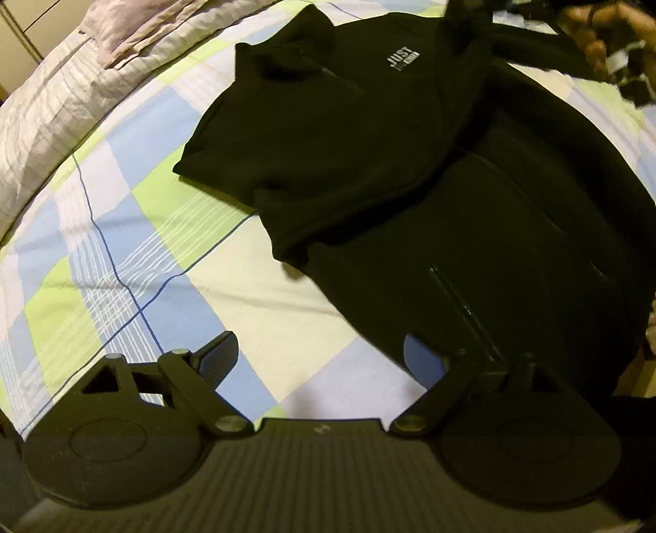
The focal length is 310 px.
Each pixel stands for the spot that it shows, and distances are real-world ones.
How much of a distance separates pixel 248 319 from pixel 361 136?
22.7cm

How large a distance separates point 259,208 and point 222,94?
0.732ft

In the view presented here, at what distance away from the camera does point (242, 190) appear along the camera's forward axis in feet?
0.984

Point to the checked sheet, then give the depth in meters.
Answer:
(123, 246), 0.314 meters

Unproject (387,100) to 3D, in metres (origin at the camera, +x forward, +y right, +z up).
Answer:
(0.328, 0.072, 0.213)

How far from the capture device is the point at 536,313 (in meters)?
0.242

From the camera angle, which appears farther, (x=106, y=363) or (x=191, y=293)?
(x=191, y=293)

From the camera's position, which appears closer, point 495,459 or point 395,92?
point 495,459

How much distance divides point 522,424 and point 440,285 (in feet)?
0.699

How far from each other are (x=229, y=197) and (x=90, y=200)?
252mm

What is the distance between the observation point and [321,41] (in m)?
0.372

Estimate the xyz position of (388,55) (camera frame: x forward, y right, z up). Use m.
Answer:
(0.355, 0.086, 0.318)

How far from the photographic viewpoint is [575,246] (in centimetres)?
25.5

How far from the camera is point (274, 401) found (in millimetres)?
250

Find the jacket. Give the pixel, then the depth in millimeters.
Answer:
(410,172), 294 millimeters

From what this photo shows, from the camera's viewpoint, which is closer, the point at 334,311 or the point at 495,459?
the point at 495,459

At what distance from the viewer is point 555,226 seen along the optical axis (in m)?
0.265

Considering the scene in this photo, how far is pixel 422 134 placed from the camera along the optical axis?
0.307 meters

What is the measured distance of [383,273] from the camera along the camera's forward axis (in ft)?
0.878
